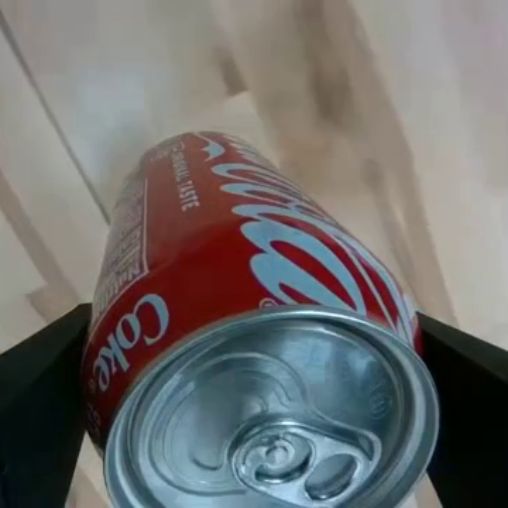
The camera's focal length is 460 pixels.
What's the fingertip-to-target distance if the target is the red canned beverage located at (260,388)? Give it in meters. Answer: 0.033 m
